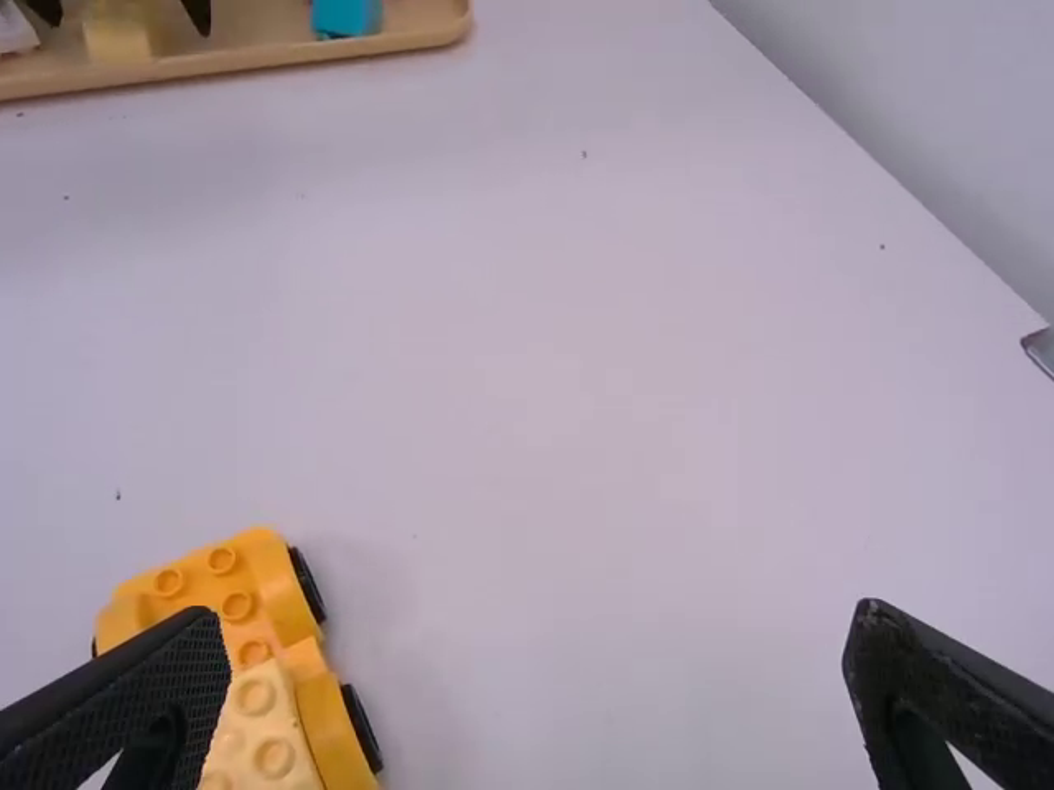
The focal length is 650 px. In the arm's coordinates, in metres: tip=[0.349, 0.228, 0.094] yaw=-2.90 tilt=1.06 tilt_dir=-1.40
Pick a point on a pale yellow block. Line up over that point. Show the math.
Pale yellow block: pixel (257, 749)
Where the gripper would land: (486, 750)
Error right in the image ≈ -0.060 m
Error up in the image ≈ -0.005 m
Image right, in the arm's axes = (cos(yaw), sin(yaw)) = (cos(-2.90), sin(-2.90)) = (-0.971, -0.239)
Image up, in the arm's axes = (-sin(yaw), cos(yaw)) = (0.239, -0.971)
Move = error right × image right + error up × image up = -0.060 × (-0.971, -0.239) + (-0.005) × (0.239, -0.971) = (0.057, 0.019) m
Goal = tip + move = (0.349, 0.228) + (0.057, 0.019) = (0.406, 0.247) m
Distance to move = √(0.057² + 0.019²) = 0.060 m
Already lined up (within 0.02 m)? 0.060 ≥ 0.02, so no
